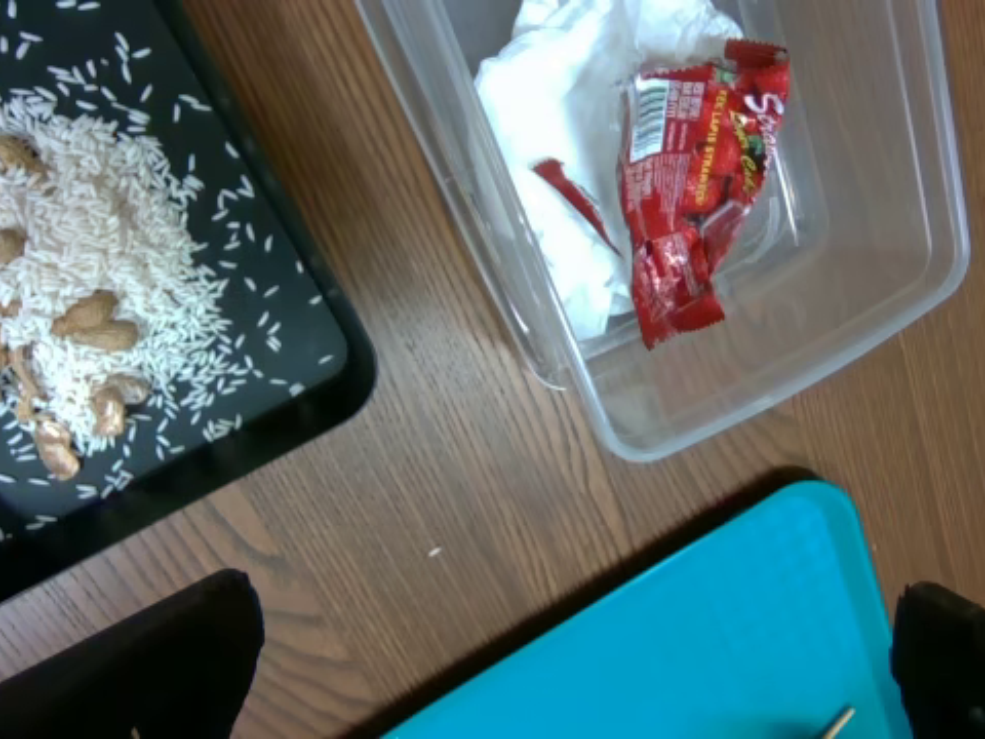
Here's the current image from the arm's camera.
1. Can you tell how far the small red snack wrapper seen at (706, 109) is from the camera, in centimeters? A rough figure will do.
That's 27 cm.
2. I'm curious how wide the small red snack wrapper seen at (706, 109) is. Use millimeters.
Just about 60 mm.
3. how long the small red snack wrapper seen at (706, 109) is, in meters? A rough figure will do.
It's about 0.11 m long.
